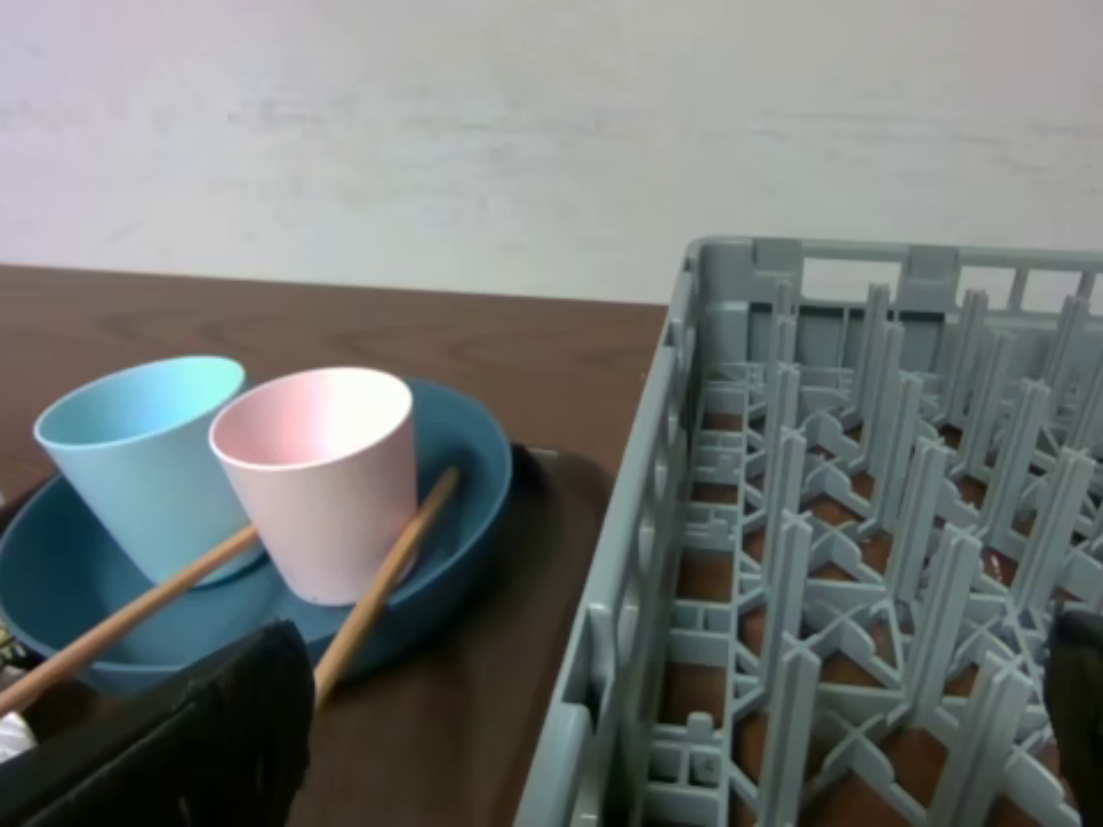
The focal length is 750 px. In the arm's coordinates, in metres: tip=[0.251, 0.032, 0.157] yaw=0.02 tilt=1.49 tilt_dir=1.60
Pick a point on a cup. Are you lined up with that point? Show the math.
Cup: at (313, 435)
Spot straight below the gripper: below the image
Offset right in the image ≈ -0.155 m
Offset up in the image ≈ 0.210 m
Image right, in the arm's axes = (cos(yaw), sin(yaw)) = (cos(0.02), sin(0.02)) = (1.000, 0.020)
Image up, in the arm's axes = (-sin(yaw), cos(yaw)) = (-0.020, 1.000)
Move = offset right × image right + offset up × image up = -0.155 × (1.000, 0.020) + 0.210 × (-0.020, 1.000) = (-0.159, 0.207) m
New position = tip + move = (0.251, 0.032) + (-0.159, 0.207) = (0.092, 0.239) m
Distance to move = √((-0.159)² + 0.207²) = 0.261 m
Lined up (within 0.02 m)? 0.261 ≥ 0.02, so no
